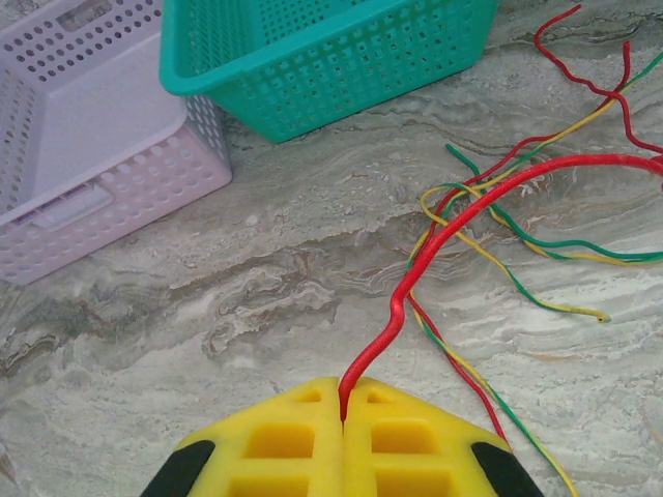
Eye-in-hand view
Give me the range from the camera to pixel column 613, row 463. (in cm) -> The camera is 19.2 cm from pixel column 613, row 463.
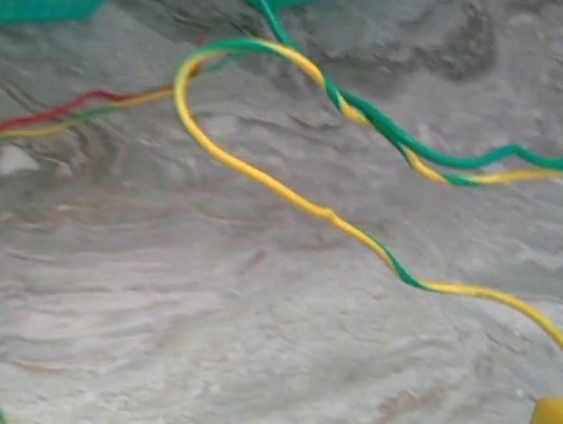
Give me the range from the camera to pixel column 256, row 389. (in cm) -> The camera is 33.4 cm from pixel column 256, row 389.
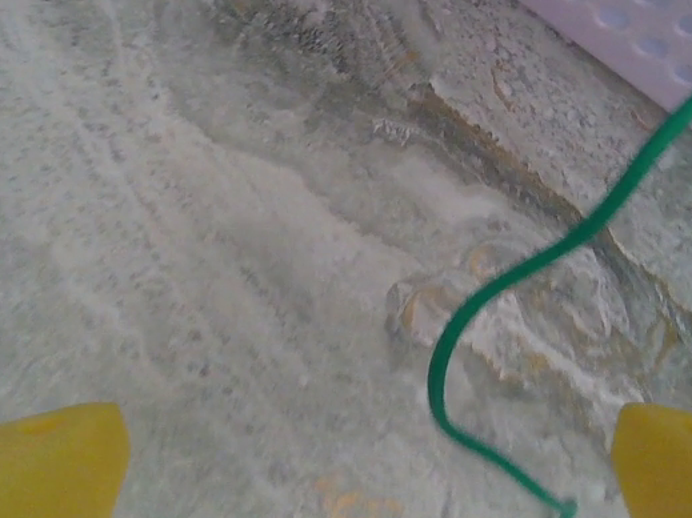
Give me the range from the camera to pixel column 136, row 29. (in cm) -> The camera is 14.2 cm from pixel column 136, row 29.
